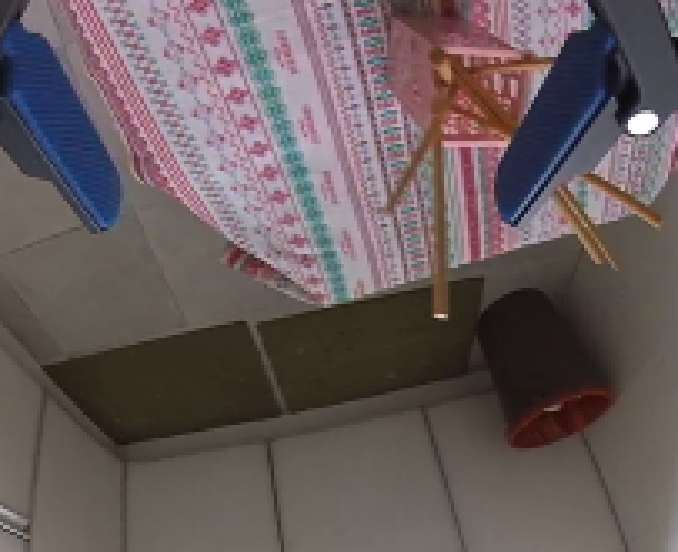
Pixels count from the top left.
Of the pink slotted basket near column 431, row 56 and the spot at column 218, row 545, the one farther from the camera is the spot at column 218, row 545.
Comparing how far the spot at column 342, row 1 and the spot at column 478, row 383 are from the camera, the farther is the spot at column 478, row 383.
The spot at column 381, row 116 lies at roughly 16.3 in from the camera.
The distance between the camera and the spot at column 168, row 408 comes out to 44.2 in.
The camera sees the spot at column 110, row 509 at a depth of 37.6 in.
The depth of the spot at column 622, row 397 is 35.4 in.
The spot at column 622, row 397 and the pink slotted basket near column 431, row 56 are 37.0 in apart.
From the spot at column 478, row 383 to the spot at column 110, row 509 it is 40.8 in.
